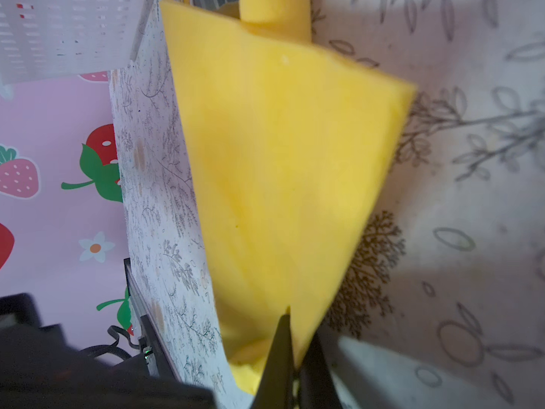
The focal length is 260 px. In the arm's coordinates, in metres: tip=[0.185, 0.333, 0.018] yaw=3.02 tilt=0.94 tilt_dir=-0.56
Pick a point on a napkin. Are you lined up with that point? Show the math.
Napkin: pixel (283, 161)
Where the gripper would land if lowered vertically: (308, 323)
Offset right in the picture ~ 0.008 m, after correcting for the viewing angle (in raw pixels, the point is left of the landing spot)
Offset up in the picture ~ 0.058 m
Picture right, in the arm's axes = (cos(yaw), sin(yaw)) = (cos(3.02), sin(3.02)) = (-0.993, 0.121)
Picture up, in the arm's axes = (-sin(yaw), cos(yaw)) = (-0.121, -0.993)
Move = offset right * picture right + offset up * picture up = 0.008 * (-0.993, 0.121) + 0.058 * (-0.121, -0.993) = (-0.015, -0.057) m
Target = tip + move = (0.185, 0.333) + (-0.015, -0.057) = (0.170, 0.276) m
Length of the move = sqrt((-0.015)**2 + (-0.057)**2) = 0.059 m
Lined up (within 0.02 m)? 0.059 >= 0.02, so no
